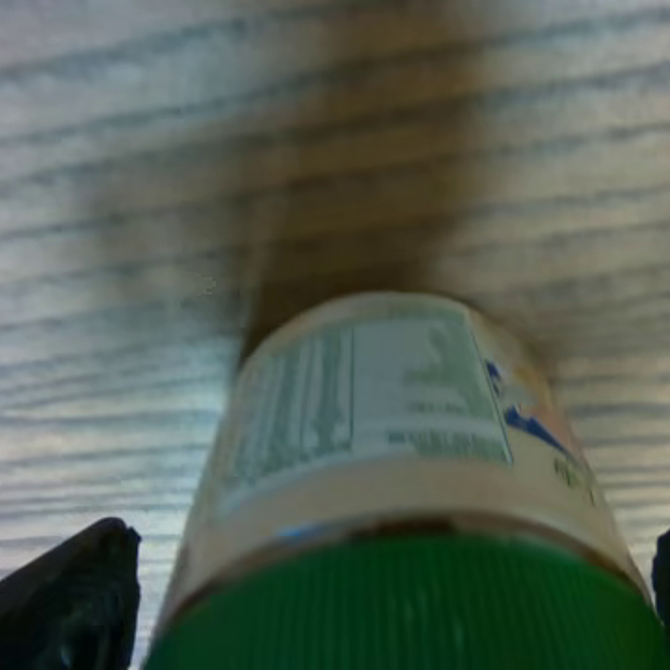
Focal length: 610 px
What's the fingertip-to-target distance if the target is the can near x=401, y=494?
1.2 in.
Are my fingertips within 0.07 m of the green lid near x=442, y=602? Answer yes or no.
Yes.
